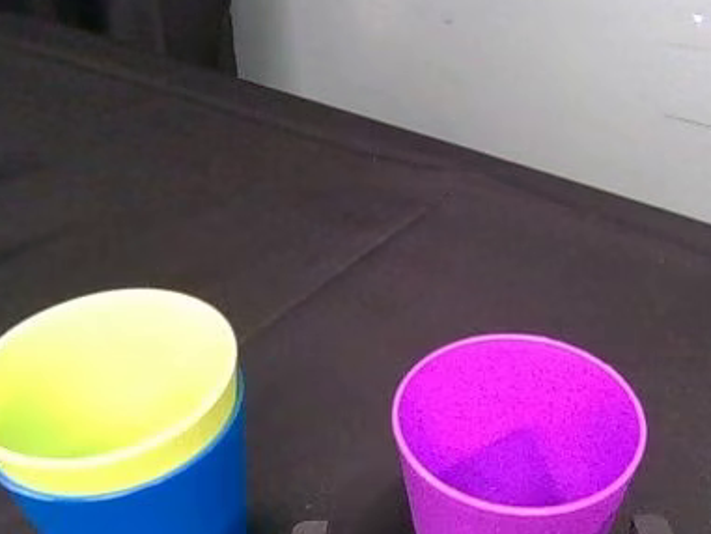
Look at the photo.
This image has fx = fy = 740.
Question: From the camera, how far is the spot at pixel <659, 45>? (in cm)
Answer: ~63.8cm

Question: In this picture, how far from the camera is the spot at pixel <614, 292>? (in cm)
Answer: ~35.9cm

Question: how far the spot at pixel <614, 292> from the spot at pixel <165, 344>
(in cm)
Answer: ~23.3cm

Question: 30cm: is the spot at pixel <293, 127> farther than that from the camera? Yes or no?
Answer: yes

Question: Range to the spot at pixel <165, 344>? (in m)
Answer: ~0.216m

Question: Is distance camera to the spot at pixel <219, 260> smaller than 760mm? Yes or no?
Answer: yes

